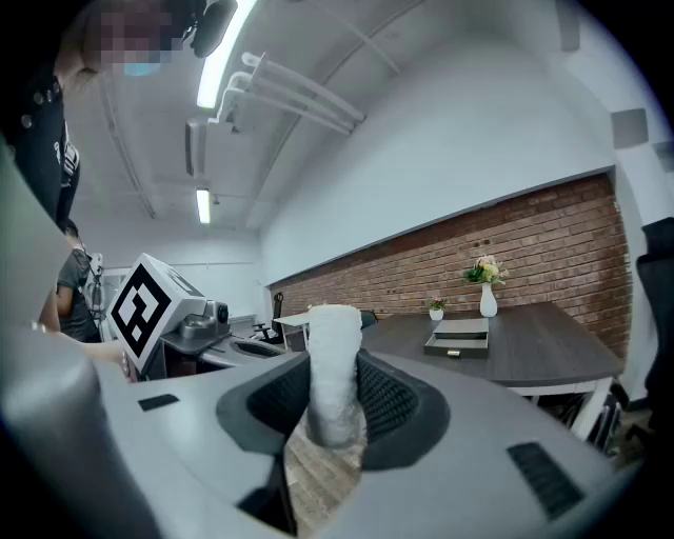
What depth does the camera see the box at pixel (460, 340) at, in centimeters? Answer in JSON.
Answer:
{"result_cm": 53.5}
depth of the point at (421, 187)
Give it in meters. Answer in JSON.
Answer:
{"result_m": 1.014}
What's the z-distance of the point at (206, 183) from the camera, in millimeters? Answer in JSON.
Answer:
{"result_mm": 2082}
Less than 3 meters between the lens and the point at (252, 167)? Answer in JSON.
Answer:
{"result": true}
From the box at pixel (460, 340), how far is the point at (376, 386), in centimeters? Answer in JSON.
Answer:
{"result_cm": 70.7}
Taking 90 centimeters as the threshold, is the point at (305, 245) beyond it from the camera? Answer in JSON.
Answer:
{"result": true}
